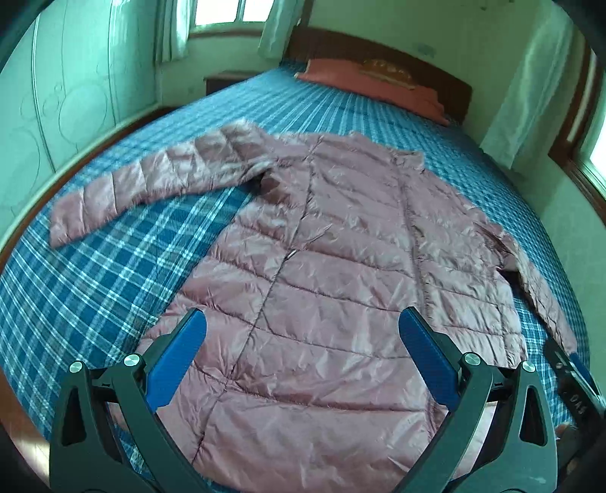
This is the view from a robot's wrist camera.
What's the z-distance of the spot at pixel (x=167, y=234) from the camera (m)? -> 0.282
What's the z-distance of the bed at (x=114, y=273) from the camera (m)? -> 0.227
What's the z-distance of the spot at pixel (x=403, y=382) from the camera (m)? -> 0.188
What's the z-distance of the spot at pixel (x=241, y=422) from the camera (m)? -> 0.151
What's the z-distance of the spot at pixel (x=260, y=93) from the camera (m)? -> 0.777
What's the z-distance of the spot at pixel (x=476, y=146) from the camera (m)? -> 1.130
Depth reading at the spot at pixel (x=325, y=66) (m)? -> 1.216
The spot at pixel (x=202, y=370) is how far from the camera (m)? -> 0.177
